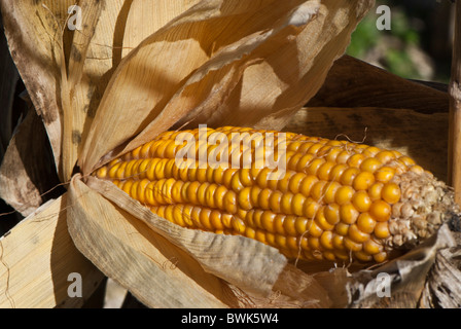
**Question:** what depth is the corn cob seen at (295, 200) at
(A) 38.6cm
(B) 22.9cm
**Answer:** A

**Question:** distance camera pixel (149, 117)
(A) 44.1cm
(B) 96.4cm
(C) 20.2cm
(D) 210.5cm
**Answer:** A

**Question:** Check whether the distance from the camera to pixel (338, 212) is below 23cm.
(A) No
(B) Yes
**Answer:** A

**Question:** What's the range from the camera to pixel (242, 103)?
(A) 44.7cm
(B) 63.4cm
**Answer:** A

**Question:** Say the depth of pixel (240, 73).
(A) 42.7cm
(B) 26.4cm
**Answer:** A

**Question:** Roughly how far is pixel (240, 73) from the corn cob seen at (295, 200) in the actual scene?
(A) 4.0cm
(B) 1.0cm
(C) 7.9cm
(D) 2.0cm
**Answer:** C

